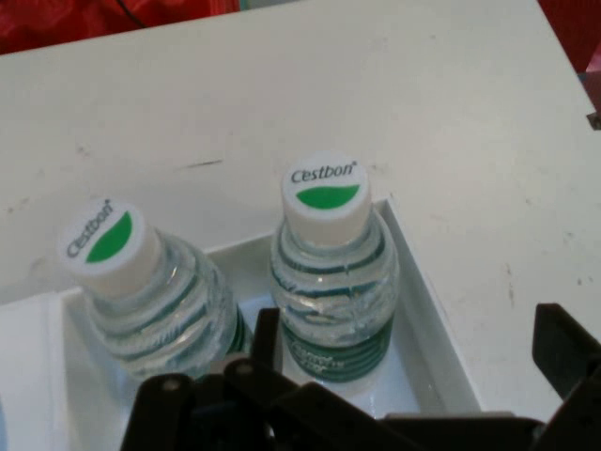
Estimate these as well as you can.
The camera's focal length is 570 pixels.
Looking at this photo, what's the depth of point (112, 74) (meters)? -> The camera is 0.511 meters from point (112, 74).
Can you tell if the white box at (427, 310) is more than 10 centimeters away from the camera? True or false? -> true
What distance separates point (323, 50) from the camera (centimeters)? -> Point (323, 50) sits about 49.9 centimeters away.
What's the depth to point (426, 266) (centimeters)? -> Maybe 38.7 centimeters.
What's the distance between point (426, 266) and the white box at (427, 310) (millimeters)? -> approx 86 millimeters
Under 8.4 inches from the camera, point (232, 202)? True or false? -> false
